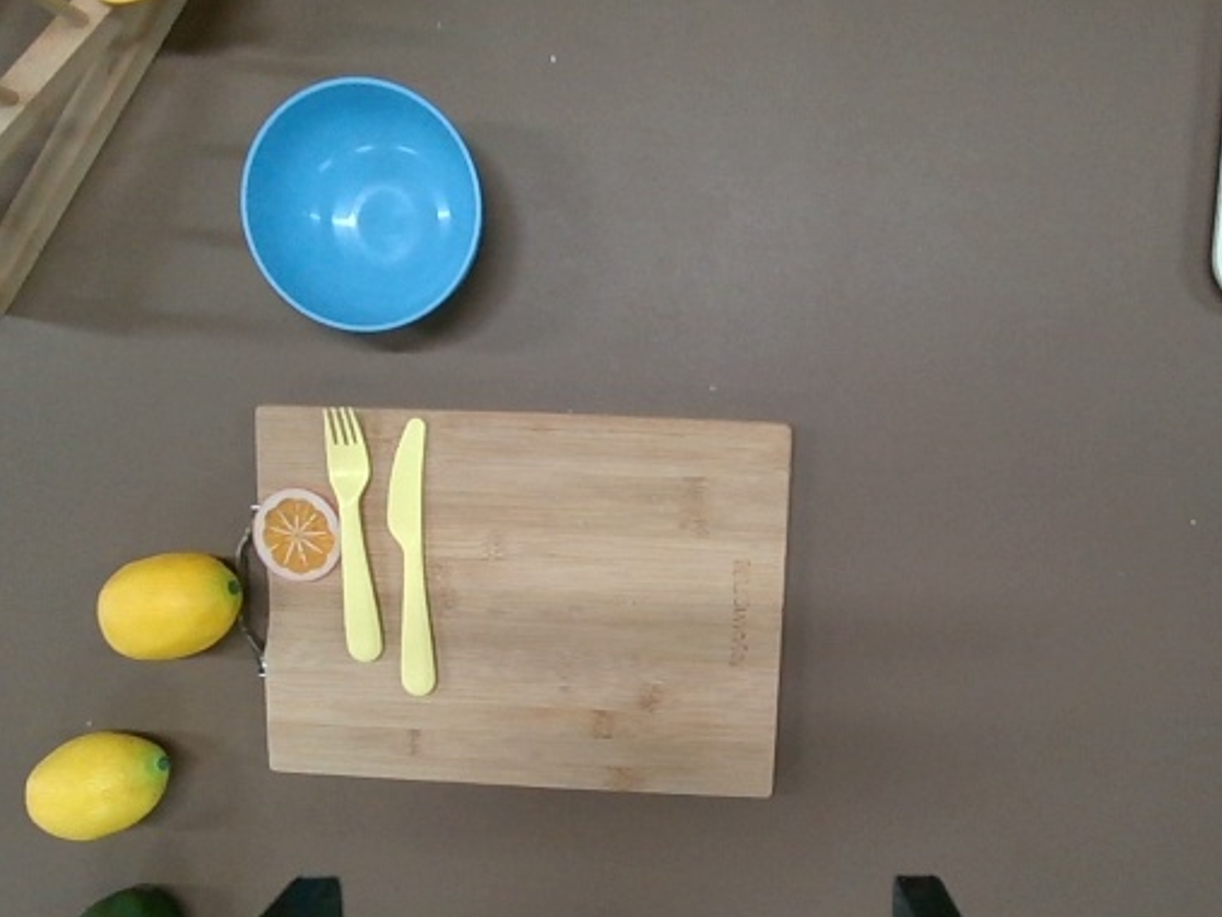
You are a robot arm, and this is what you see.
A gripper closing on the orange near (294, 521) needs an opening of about 53 mm.
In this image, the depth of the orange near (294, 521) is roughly 576 mm.
